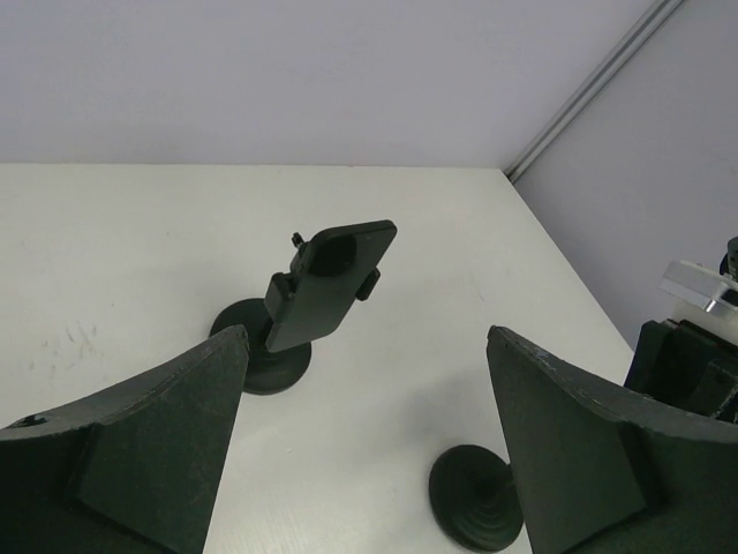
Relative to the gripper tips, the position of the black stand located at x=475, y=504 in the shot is lower.
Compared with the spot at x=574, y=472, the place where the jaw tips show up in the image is higher.
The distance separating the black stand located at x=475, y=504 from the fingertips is 42 cm.
